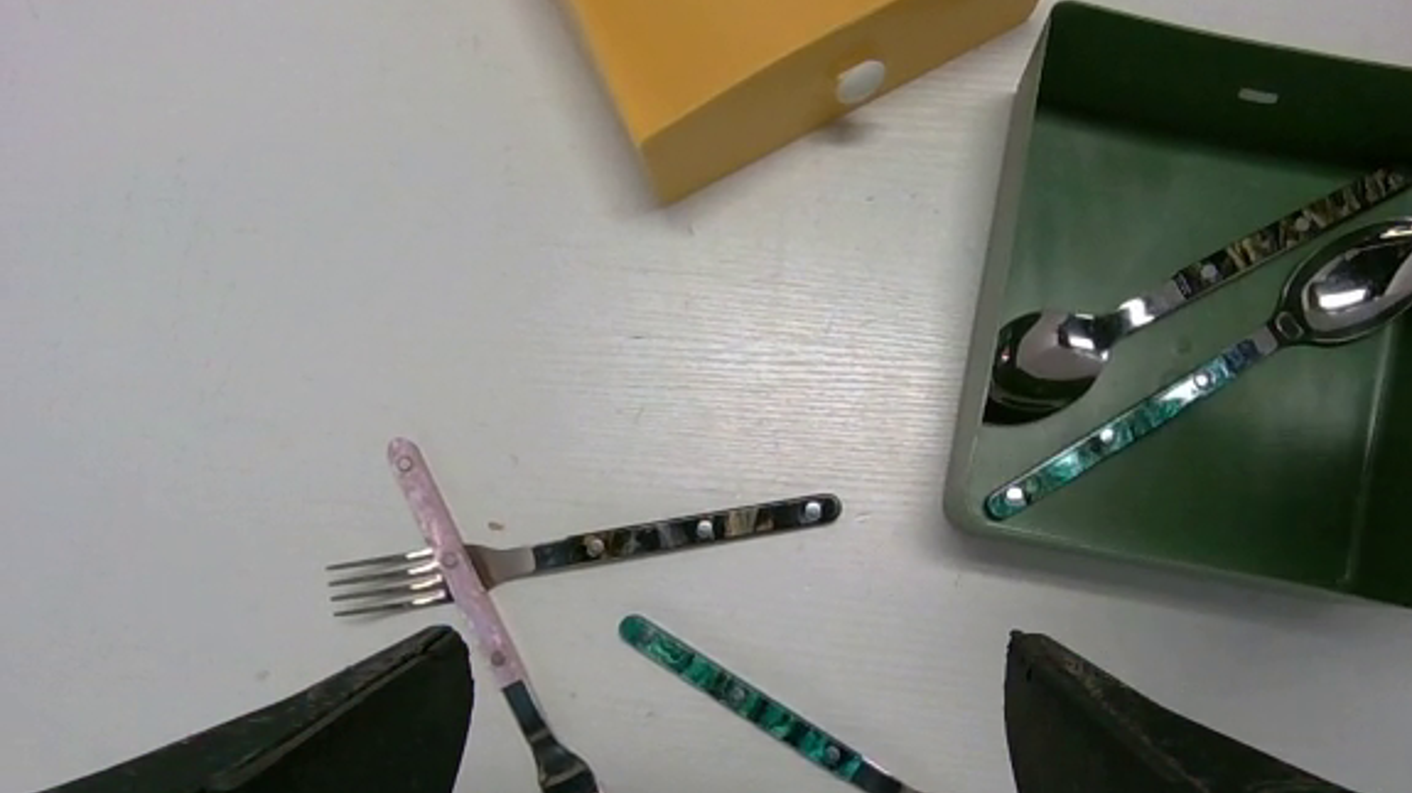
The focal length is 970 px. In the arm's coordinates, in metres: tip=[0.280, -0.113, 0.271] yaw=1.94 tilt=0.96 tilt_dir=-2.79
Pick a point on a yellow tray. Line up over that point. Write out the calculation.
Yellow tray: pixel (728, 50)
Going straight down, the gripper lands at: (746, 626)
Error right in the picture: about -0.009 m
Error up in the picture: about 0.250 m
Picture right, in the arm's axes = (cos(yaw), sin(yaw)) = (cos(1.94), sin(1.94)) = (-0.361, 0.933)
Picture up, in the arm's axes = (-sin(yaw), cos(yaw)) = (-0.933, -0.361)
Move = error right * picture right + error up * picture up = -0.009 * (-0.361, 0.933) + 0.250 * (-0.933, -0.361) = (-0.230, -0.099) m
New position = tip + move = (0.280, -0.113) + (-0.230, -0.099) = (0.050, -0.212) m
Distance to move = sqrt((-0.230)^2 + (-0.099)^2) = 0.250 m
Lined up to begin with (within 0.02 m)? 0.250 >= 0.02, so no
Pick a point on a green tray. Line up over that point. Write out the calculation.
Green tray: pixel (1317, 475)
Going straight down, the gripper lands at: (746, 626)
Error right in the picture: about 0.243 m
Error up in the picture: about 0.065 m
Picture right, in the arm's axes = (cos(yaw), sin(yaw)) = (cos(1.94), sin(1.94)) = (-0.361, 0.933)
Picture up, in the arm's axes = (-sin(yaw), cos(yaw)) = (-0.933, -0.361)
Move = error right * picture right + error up * picture up = 0.243 * (-0.361, 0.933) + 0.065 * (-0.933, -0.361) = (-0.148, 0.203) m
New position = tip + move = (0.280, -0.113) + (-0.148, 0.203) = (0.132, 0.090) m
Distance to move = sqrt((-0.148)^2 + 0.203^2) = 0.251 m
Lined up to begin with (within 0.02 m)? 0.251 >= 0.02, so no
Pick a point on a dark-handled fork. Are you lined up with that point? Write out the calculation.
Dark-handled fork: pixel (396, 583)
Going straight down, the gripper lands at: (746, 626)
Error right in the picture: about -0.152 m
Error up in the picture: about 0.018 m
Picture right, in the arm's axes = (cos(yaw), sin(yaw)) = (cos(1.94), sin(1.94)) = (-0.361, 0.933)
Picture up, in the arm's axes = (-sin(yaw), cos(yaw)) = (-0.933, -0.361)
Move = error right * picture right + error up * picture up = -0.152 * (-0.361, 0.933) + 0.018 * (-0.933, -0.361) = (0.038, -0.148) m
New position = tip + move = (0.280, -0.113) + (0.038, -0.148) = (0.318, -0.261) m
Distance to move = sqrt(0.038^2 + (-0.148)^2) = 0.153 m
Lined up (within 0.02 m)? 0.153 >= 0.02, so no
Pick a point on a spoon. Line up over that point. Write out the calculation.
Spoon: pixel (1371, 271)
Going straight down, the gripper lands at: (746, 626)
Error right in the picture: about 0.251 m
Error up in the picture: about 0.143 m
Picture right, in the arm's axes = (cos(yaw), sin(yaw)) = (cos(1.94), sin(1.94)) = (-0.361, 0.933)
Picture up, in the arm's axes = (-sin(yaw), cos(yaw)) = (-0.933, -0.361)
Move = error right * picture right + error up * picture up = 0.251 * (-0.361, 0.933) + 0.143 * (-0.933, -0.361) = (-0.224, 0.183) m
New position = tip + move = (0.280, -0.113) + (-0.224, 0.183) = (0.056, 0.070) m
Distance to move = sqrt((-0.224)^2 + 0.183^2) = 0.289 m
Lined up to begin with (within 0.02 m)? 0.289 >= 0.02, so no
